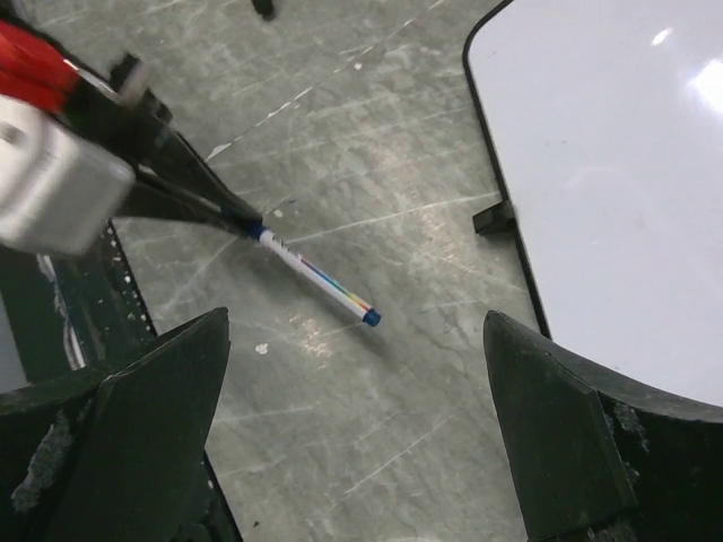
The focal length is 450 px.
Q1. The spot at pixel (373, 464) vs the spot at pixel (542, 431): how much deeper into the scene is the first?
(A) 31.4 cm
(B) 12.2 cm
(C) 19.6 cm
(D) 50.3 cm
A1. C

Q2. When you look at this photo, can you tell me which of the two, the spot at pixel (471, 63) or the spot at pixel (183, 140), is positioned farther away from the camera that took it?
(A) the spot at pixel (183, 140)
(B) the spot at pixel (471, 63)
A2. B

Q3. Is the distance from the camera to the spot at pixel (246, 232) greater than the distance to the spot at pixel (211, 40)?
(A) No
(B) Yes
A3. A

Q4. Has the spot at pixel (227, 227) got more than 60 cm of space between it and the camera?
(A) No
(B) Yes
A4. A

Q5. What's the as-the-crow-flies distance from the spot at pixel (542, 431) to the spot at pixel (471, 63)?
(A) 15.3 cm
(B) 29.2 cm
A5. B

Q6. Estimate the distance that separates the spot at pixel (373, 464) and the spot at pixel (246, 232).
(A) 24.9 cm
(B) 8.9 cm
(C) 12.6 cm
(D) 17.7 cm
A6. D

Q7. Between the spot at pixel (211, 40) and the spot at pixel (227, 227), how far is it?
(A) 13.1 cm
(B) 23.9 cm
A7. B

